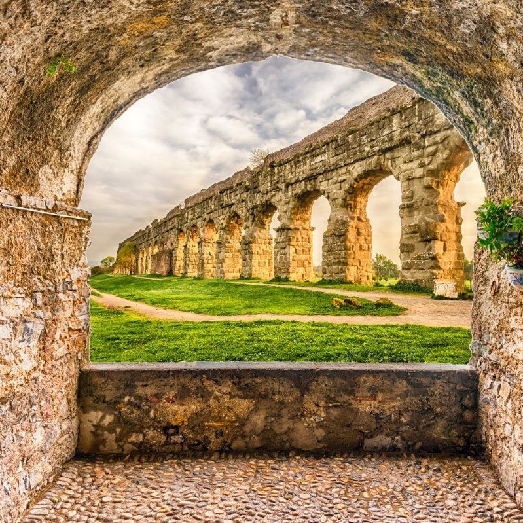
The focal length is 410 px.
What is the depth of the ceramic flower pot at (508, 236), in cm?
284.4
